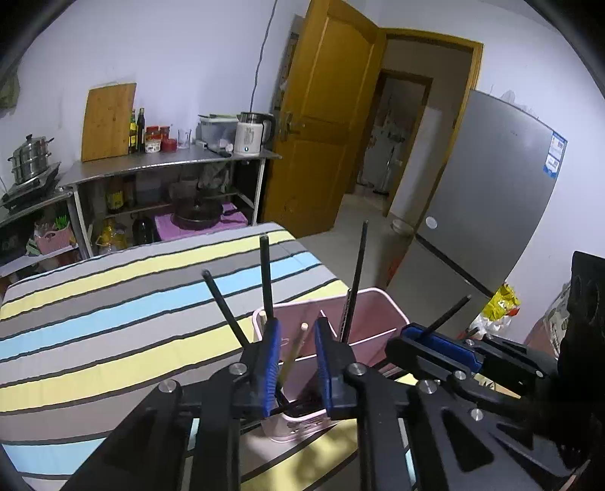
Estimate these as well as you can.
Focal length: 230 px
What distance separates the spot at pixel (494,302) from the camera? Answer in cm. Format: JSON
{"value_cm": 87.7}

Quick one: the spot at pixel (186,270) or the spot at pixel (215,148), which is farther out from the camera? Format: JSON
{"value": "spot at pixel (215,148)"}

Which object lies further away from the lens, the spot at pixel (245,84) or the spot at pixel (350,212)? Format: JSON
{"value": "spot at pixel (350,212)"}

